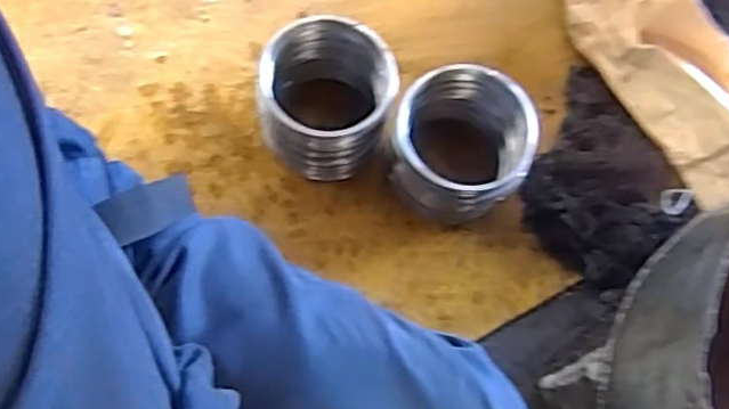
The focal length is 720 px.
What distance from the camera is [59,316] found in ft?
0.72

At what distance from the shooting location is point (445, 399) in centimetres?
41.8

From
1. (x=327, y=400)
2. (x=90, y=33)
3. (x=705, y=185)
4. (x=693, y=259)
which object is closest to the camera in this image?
(x=327, y=400)

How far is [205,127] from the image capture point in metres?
0.99

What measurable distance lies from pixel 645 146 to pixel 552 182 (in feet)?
0.41

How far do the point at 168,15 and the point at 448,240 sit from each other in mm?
509

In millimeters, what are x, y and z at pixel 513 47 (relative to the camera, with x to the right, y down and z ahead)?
(212, -224, 1042)

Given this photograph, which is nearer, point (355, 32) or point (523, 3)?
point (355, 32)

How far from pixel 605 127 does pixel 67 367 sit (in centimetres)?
85.1

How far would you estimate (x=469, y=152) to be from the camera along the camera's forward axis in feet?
3.14

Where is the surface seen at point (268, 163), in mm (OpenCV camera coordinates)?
(-129, -55, 970)

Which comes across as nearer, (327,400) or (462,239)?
(327,400)

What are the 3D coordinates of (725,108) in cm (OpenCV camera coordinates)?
(41.5, -11.0, 84.7)

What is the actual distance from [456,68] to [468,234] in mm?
219

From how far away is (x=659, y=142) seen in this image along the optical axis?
916 millimetres

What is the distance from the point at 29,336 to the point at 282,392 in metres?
0.23

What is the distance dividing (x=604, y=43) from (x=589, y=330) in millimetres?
378

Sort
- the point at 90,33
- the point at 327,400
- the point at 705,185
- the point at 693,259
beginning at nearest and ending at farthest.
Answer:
the point at 327,400 < the point at 693,259 < the point at 705,185 < the point at 90,33

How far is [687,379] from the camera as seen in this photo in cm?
55.4

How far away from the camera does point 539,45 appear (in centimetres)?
104.6

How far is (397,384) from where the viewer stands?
16.65 inches

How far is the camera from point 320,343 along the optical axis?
433mm

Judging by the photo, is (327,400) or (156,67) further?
(156,67)
